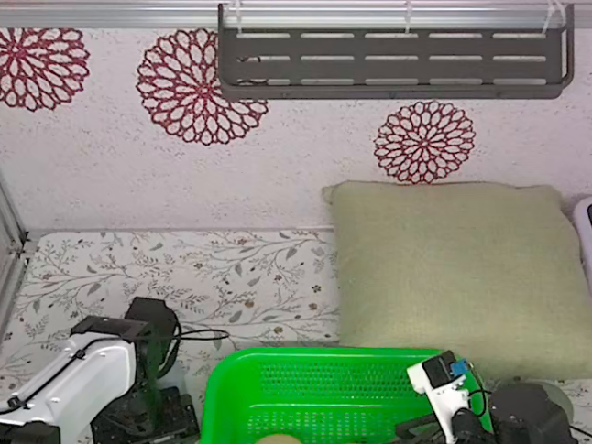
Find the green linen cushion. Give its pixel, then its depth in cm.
(488, 270), 100.9 cm
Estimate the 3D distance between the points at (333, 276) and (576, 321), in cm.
40.1
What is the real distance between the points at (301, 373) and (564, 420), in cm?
42.4
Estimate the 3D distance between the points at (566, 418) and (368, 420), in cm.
41.1
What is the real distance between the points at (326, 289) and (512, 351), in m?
0.332
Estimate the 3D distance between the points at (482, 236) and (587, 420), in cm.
31.5
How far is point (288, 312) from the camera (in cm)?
113.1
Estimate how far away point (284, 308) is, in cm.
113.9
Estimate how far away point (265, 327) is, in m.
1.112
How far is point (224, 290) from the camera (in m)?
1.158
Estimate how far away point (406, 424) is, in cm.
83.4
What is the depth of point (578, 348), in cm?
97.2
